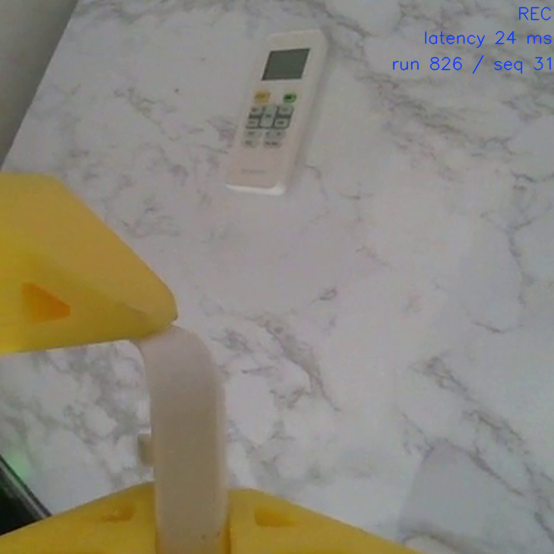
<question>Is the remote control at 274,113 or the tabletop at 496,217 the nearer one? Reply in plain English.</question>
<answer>The nearer one is the tabletop.</answer>
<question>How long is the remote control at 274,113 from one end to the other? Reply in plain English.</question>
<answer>It comes to about 0.134 m.</answer>
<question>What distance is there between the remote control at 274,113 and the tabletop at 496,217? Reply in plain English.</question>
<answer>roughly 0.182 m</answer>
